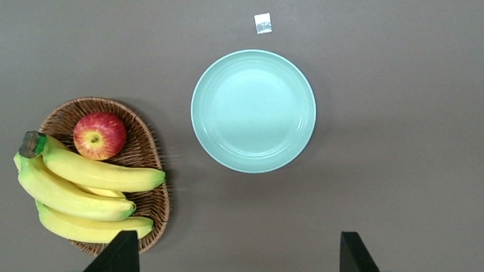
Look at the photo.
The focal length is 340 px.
Would a small leftward shift of the gripper, as seen by the wrist camera, take it toward or away from the red-yellow apple?

toward

Would a small leftward shift of the gripper, as seen by the wrist camera, take it toward or away from the red-yellow apple?

toward

